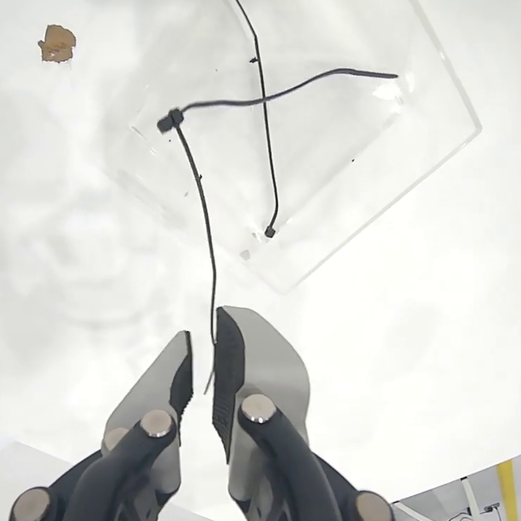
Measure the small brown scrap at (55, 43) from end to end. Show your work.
Real size ≈ 1.3 cm
Endpoints: (38, 41), (75, 46)
Size in pixels = sqrt((75 - 38)^2 + (46 - 41)^2) = 37 px
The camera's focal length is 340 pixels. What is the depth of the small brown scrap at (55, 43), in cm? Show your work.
Distance from the camera = focal length * real size / size in pixels = 340 * 1.3 / 37 = 11.9 cm
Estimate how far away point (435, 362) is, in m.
0.264
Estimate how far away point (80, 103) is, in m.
0.134
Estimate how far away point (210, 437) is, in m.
0.298
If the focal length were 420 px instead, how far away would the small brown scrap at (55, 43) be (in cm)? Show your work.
Distance from the camera = focal length * real size / size in pixels = 420 * 1.3 / 37 = 14.8 cm
